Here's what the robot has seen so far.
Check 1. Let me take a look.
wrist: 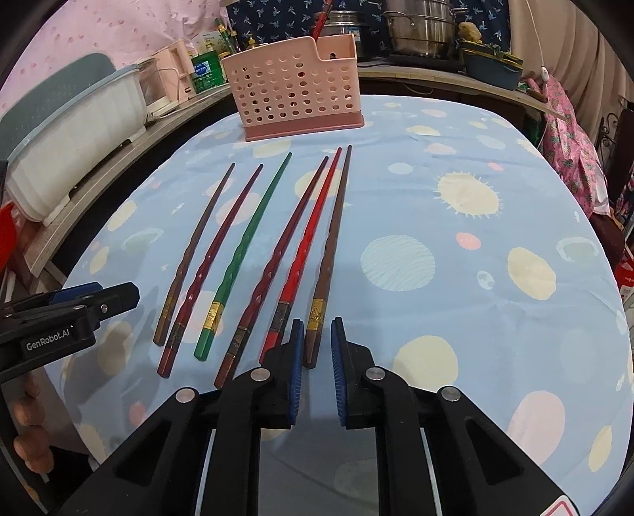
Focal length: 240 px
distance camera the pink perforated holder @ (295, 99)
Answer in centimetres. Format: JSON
{"answer_cm": 28.0}
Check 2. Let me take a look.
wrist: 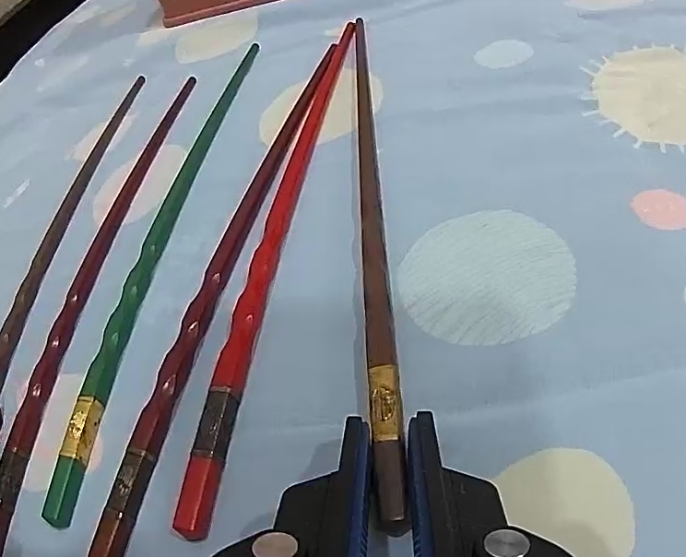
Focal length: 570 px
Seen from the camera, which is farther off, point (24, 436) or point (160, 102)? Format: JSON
{"answer": "point (160, 102)"}
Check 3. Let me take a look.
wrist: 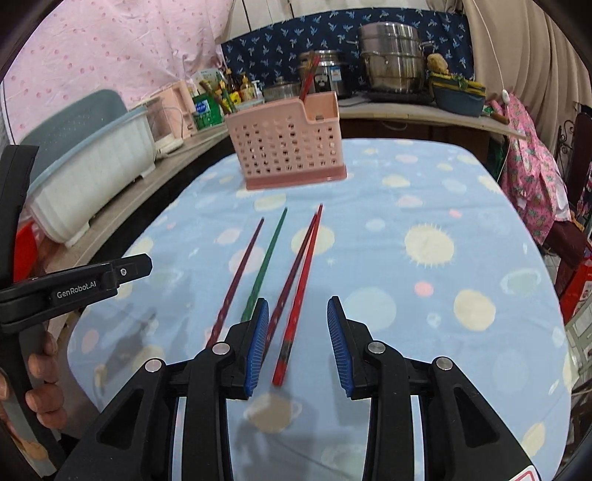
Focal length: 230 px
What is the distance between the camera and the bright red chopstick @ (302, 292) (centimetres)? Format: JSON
{"answer_cm": 22.3}
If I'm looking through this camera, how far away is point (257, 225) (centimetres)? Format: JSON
{"answer_cm": 32.1}
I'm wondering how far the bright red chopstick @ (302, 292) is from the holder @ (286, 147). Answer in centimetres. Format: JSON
{"answer_cm": 23.9}
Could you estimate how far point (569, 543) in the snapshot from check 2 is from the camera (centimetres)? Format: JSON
{"answer_cm": 10.2}
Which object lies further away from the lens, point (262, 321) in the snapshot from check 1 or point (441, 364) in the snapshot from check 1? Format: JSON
{"answer": "point (262, 321) in the snapshot from check 1"}
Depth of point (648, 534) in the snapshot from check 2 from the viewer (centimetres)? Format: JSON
{"answer_cm": 9.7}
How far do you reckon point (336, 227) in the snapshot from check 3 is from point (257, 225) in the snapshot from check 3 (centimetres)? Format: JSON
{"answer_cm": 11.2}
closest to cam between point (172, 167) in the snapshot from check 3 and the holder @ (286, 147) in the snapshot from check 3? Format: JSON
{"answer": "holder @ (286, 147) in the snapshot from check 3"}
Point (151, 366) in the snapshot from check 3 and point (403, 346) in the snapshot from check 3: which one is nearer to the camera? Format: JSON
{"answer": "point (151, 366) in the snapshot from check 3"}
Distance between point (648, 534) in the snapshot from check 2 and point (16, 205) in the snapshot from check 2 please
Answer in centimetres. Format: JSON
{"answer_cm": 29.7}
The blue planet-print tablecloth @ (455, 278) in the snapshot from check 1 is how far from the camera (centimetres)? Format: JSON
{"answer_cm": 13.9}
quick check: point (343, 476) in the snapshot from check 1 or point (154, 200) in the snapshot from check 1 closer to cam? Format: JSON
{"answer": "point (343, 476) in the snapshot from check 1"}
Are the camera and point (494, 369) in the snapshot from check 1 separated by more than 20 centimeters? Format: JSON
{"answer": false}
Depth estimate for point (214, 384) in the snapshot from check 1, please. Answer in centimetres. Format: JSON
{"answer_cm": 12.0}
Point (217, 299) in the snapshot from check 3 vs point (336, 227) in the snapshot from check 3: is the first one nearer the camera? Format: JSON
{"answer": true}
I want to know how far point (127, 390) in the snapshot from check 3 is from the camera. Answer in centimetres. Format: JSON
{"answer_cm": 4.8}
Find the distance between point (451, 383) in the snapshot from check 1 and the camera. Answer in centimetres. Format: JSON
{"answer_cm": 10.2}
